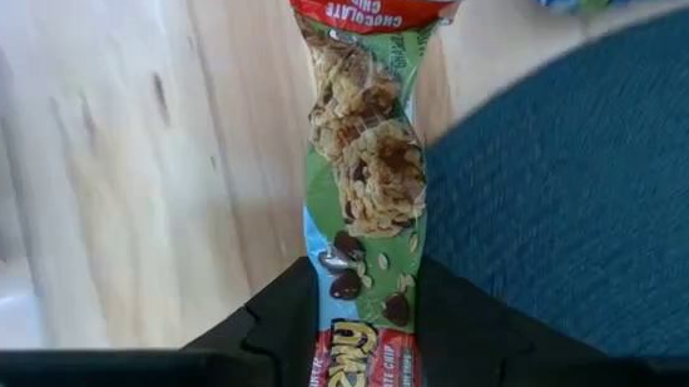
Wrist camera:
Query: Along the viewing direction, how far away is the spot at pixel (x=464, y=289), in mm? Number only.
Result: 83
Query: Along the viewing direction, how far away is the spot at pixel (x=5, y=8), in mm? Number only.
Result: 134
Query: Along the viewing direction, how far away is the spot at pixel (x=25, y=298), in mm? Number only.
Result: 138
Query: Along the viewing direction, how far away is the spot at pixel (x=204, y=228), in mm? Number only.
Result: 137
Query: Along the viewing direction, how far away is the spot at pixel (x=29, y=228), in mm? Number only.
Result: 137
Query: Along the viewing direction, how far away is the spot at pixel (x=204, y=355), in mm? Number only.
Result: 36
